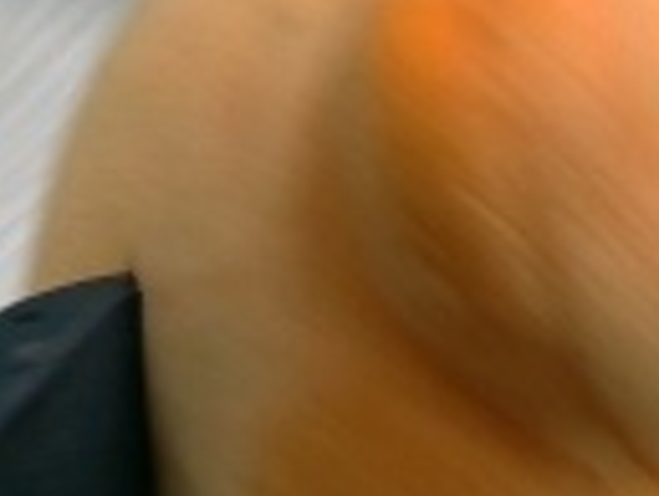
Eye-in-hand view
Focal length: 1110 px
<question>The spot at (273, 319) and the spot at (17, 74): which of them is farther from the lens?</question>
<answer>the spot at (17, 74)</answer>
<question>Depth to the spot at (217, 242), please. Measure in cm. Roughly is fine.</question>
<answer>8cm</answer>
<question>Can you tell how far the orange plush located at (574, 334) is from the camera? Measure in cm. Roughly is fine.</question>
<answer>7cm</answer>
